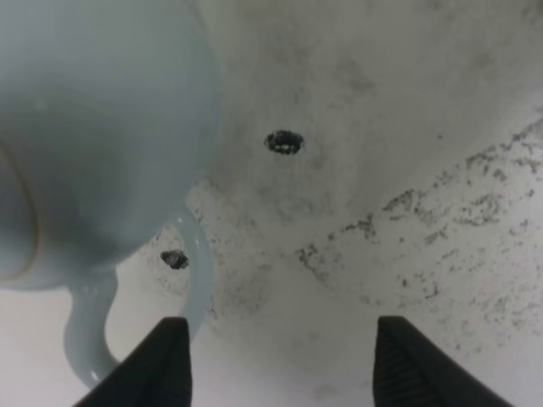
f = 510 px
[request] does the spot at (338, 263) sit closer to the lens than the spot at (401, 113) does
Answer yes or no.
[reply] No.
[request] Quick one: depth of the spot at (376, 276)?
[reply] Approx. 0.161 m.
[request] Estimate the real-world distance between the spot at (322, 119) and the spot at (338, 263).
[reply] Approx. 0.049 m.
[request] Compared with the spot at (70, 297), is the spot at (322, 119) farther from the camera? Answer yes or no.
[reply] No.
